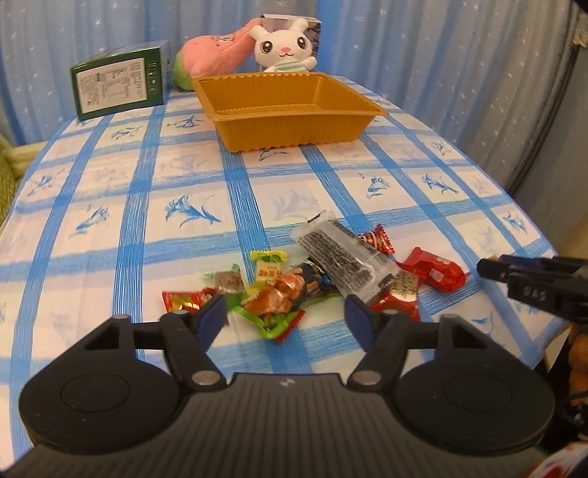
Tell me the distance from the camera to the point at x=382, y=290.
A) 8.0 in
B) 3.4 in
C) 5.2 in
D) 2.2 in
A)
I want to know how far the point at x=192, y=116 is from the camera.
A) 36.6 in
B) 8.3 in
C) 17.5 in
C)
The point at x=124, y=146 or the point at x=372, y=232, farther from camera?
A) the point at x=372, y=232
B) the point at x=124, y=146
B)
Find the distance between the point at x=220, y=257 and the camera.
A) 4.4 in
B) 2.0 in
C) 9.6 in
C)
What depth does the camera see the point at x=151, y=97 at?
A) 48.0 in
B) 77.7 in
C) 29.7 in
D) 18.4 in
D)
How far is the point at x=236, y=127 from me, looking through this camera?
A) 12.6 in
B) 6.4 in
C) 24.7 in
A)
